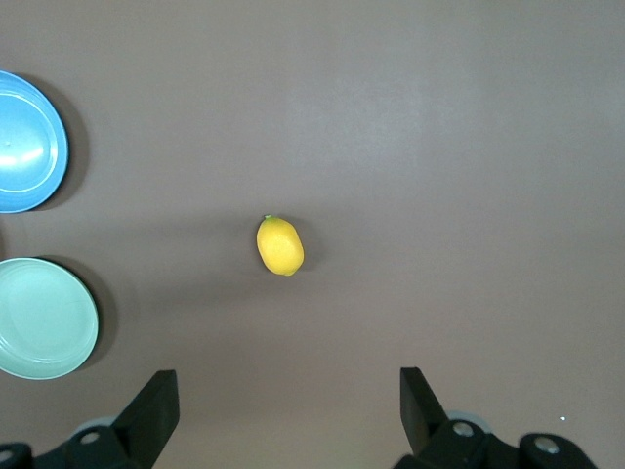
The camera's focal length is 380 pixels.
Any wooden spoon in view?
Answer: no
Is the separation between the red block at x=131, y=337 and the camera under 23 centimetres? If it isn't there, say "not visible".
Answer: not visible
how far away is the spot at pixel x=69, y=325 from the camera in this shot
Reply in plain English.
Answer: The distance from the camera to the spot at pixel x=69, y=325 is 59.5 centimetres.
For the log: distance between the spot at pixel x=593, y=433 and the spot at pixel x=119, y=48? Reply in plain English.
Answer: A string stretched from the spot at pixel x=593, y=433 to the spot at pixel x=119, y=48 would measure 97.7 centimetres.
